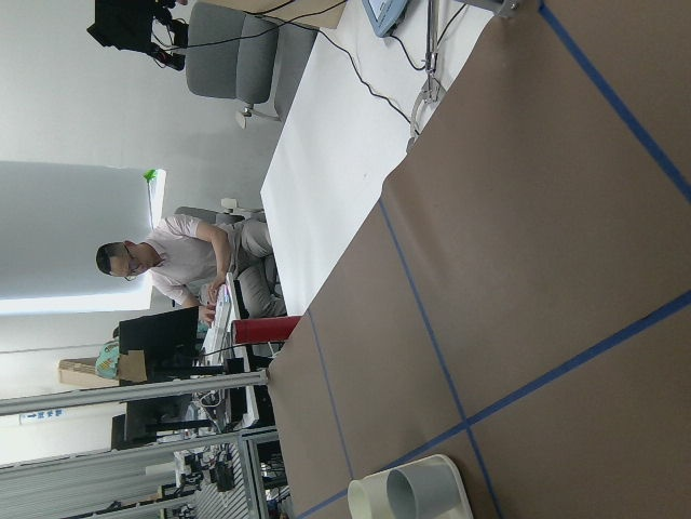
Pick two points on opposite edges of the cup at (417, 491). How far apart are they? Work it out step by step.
Real size ≈ 9.7 cm
Edges: (389, 500), (455, 481)
Size in pixels = √((455 − 389)² + (500 − 481)²) = 69 px
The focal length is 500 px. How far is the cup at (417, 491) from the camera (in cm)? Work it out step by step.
Distance from the camera = focal length × real size ÷ size in pixels = 500 × 9.7 ÷ 69 = 70.3 cm
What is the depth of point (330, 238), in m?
1.295
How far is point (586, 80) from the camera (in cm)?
50.6
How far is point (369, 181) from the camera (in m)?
1.113
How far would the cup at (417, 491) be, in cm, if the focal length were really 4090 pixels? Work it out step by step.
Distance from the camera = focal length × real size ÷ size in pixels = 4090 × 9.7 ÷ 69 = 575.0 cm
